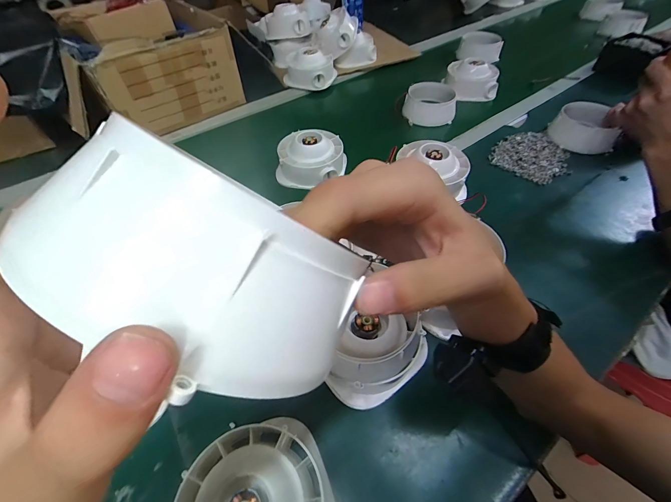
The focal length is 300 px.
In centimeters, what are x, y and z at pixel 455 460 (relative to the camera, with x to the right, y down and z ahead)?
(12.6, 21.9, 31.9)

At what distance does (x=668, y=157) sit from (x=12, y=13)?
4.327ft

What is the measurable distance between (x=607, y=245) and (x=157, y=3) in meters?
1.034

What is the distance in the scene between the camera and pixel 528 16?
135.6 cm

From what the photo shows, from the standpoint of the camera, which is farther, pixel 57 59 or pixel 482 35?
pixel 482 35

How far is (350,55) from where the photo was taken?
86.9 cm

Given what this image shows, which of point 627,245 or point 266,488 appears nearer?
point 266,488

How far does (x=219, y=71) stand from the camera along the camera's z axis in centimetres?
70.2

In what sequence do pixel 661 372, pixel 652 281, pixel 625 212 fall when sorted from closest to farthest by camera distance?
pixel 652 281 → pixel 625 212 → pixel 661 372

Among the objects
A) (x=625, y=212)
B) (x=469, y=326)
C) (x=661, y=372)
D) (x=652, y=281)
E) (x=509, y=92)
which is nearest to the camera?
(x=469, y=326)

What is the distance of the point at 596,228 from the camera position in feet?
1.681

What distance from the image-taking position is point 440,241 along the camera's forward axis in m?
0.141

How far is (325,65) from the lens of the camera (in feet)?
2.626

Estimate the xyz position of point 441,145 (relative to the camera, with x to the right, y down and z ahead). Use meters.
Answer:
(0.191, -0.189, 0.547)

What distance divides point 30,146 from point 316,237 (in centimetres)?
92.6

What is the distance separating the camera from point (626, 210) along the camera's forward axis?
0.522 metres

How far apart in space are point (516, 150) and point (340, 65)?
0.559 m

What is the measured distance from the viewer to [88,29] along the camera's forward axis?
2.086ft

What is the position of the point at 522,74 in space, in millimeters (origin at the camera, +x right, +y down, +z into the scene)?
(506, -477, 825)

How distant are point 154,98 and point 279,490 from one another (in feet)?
2.403

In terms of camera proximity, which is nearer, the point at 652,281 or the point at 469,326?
the point at 469,326

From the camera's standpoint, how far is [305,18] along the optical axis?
0.848 metres

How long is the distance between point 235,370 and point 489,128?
0.785 meters
